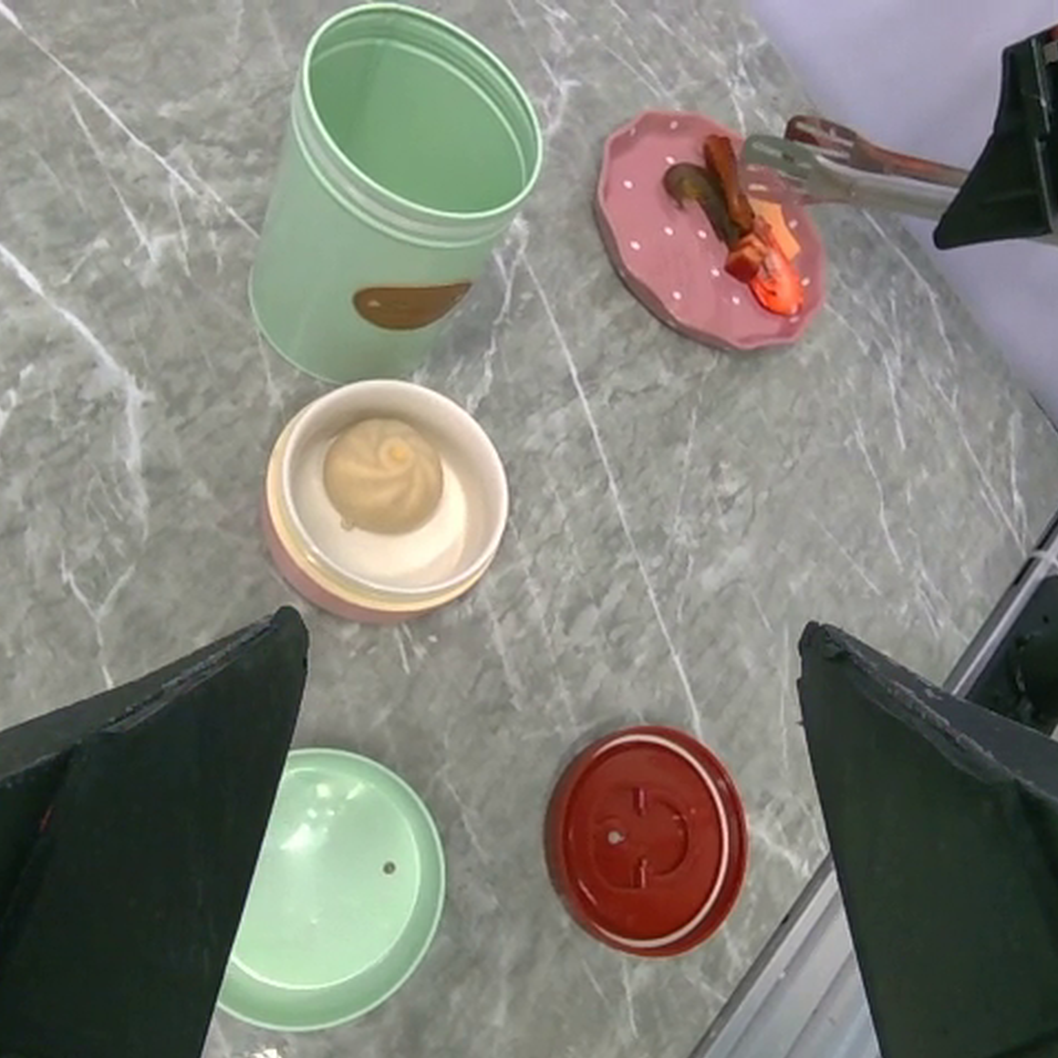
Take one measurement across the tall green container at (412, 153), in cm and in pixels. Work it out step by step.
True size ≈ 10.1 cm
Opposite edges: (277, 171), (504, 228)
Size in pixels = √((504 - 277)² + (228 - 171)²) = 234 px
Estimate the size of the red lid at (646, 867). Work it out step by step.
True size ≈ 11.6 cm
Opposite edges: (646, 727), (646, 955)
Size in pixels = 955 - 727 = 228 px
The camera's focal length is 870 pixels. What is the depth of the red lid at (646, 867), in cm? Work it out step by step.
Depth = focal length · true size / size in pixels = 870 · 11.6 / 228 = 44.3 cm
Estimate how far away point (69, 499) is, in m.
0.395
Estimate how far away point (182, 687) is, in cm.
10.7
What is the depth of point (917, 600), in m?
0.630
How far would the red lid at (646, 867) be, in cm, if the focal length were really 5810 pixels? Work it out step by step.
Depth = focal length · true size / size in pixels = 5810 · 11.6 / 228 = 295.6 cm
